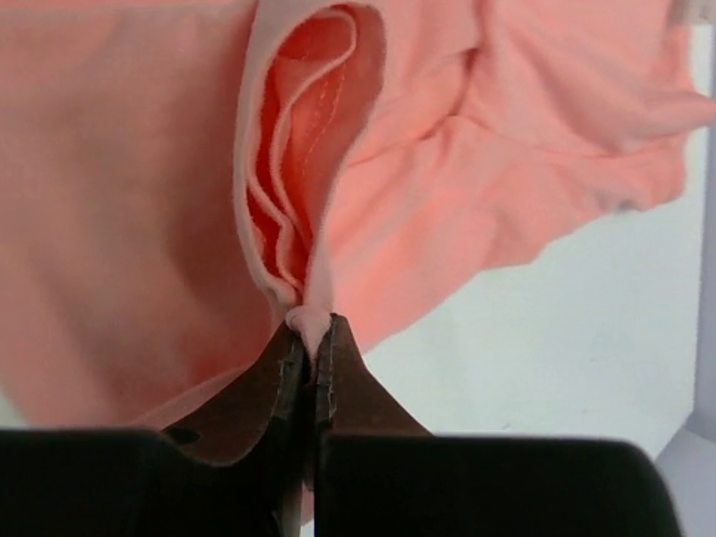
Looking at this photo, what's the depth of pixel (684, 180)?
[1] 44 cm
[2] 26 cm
1
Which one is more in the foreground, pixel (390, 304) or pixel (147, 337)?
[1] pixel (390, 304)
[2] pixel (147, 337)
2
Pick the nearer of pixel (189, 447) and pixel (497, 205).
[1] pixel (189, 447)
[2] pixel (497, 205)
1
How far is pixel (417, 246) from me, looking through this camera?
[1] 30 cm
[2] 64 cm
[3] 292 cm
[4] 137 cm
1
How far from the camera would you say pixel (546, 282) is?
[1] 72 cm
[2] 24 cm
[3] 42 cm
3
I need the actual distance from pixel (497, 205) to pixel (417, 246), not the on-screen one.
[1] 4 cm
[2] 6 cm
2
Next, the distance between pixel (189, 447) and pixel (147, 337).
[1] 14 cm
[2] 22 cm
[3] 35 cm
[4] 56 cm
1
